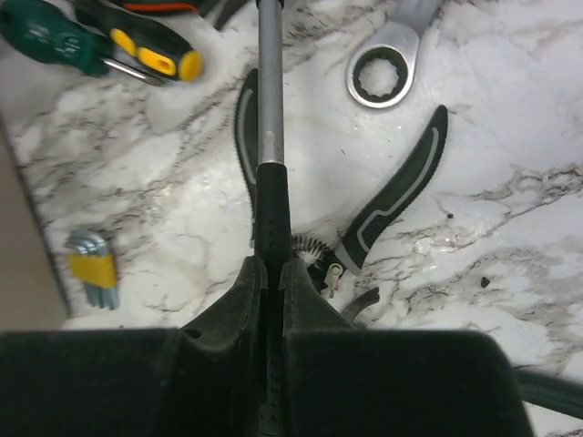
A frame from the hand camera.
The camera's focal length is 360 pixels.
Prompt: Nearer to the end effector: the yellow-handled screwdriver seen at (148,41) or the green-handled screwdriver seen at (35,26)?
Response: the yellow-handled screwdriver

